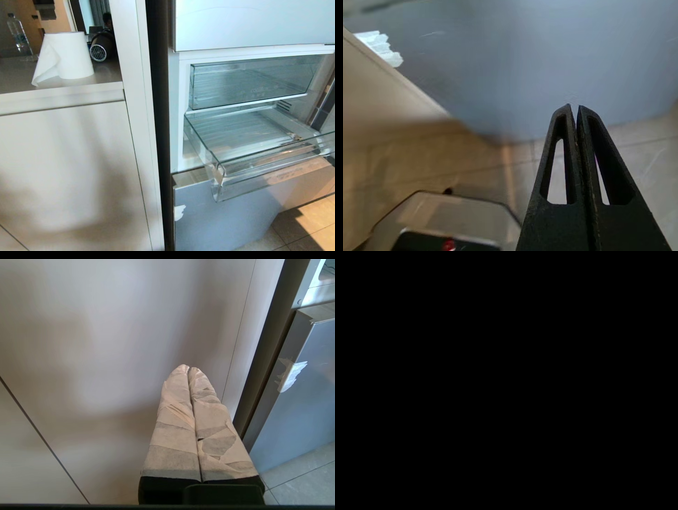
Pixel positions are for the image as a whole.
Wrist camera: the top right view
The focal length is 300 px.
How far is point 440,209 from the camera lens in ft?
2.62

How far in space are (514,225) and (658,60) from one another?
0.52 m

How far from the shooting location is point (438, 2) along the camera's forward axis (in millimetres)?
392

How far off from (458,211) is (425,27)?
50.5 cm

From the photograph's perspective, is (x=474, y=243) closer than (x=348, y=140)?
Yes

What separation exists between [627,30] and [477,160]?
754 millimetres

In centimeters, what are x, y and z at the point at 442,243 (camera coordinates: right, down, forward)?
(-17.0, 30.0, 77.8)

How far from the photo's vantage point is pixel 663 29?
0.48 meters

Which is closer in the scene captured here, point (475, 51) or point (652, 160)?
point (475, 51)

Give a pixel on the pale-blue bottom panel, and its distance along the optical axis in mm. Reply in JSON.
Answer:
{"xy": [540, 51], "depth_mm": 515}

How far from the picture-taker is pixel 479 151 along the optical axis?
110.4 centimetres

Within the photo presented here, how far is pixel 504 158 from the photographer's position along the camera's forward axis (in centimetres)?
107.1

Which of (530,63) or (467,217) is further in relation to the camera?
(467,217)

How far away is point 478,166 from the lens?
109.3 centimetres

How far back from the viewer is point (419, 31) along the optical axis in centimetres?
44.1

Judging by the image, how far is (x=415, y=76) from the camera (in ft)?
1.82

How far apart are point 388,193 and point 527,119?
2.171 ft

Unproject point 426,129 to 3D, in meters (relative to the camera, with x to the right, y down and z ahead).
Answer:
(-0.289, 0.012, 1.072)
